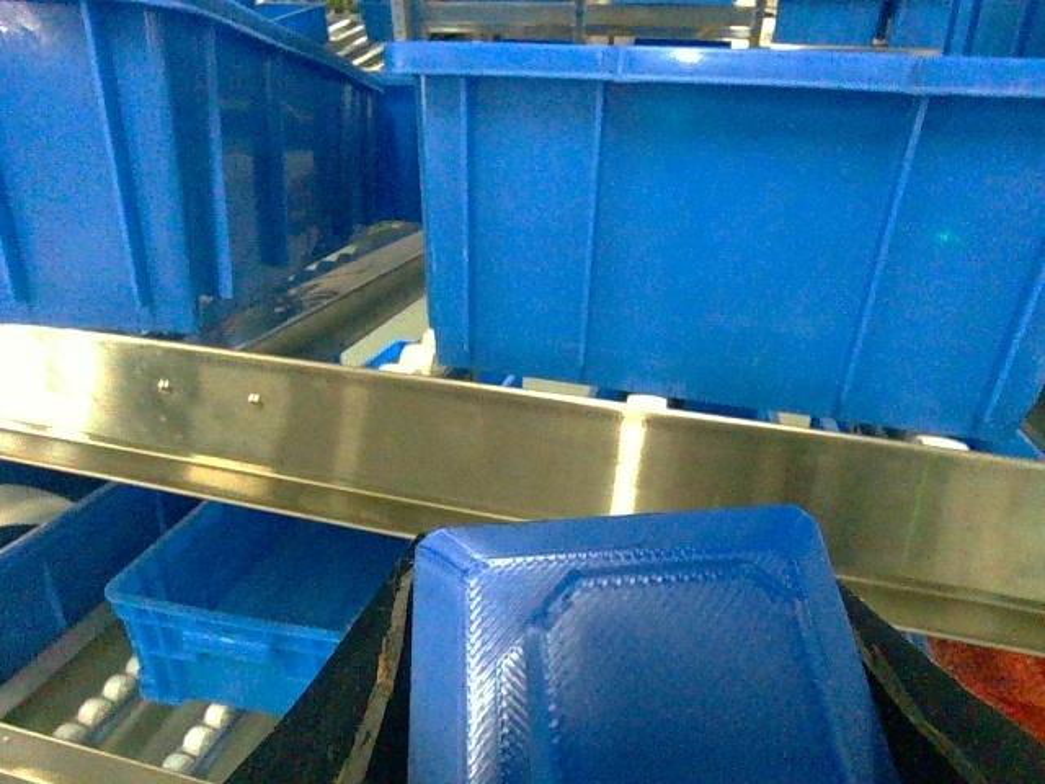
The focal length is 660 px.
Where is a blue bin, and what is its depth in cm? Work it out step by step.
Position in the image: (804, 232)
Edge pixels: (712, 402), (721, 51)
Size in pixels = √((721 − 712)² + (402 − 51)²) = 351 px
Physical size ≈ 17.0 cm
Distance from the camera = focal length × physical size ÷ size in pixels = 660 × 17.0 ÷ 351 = 32.0 cm
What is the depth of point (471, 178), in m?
0.34
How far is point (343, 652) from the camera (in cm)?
7.1
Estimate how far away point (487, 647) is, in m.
0.07
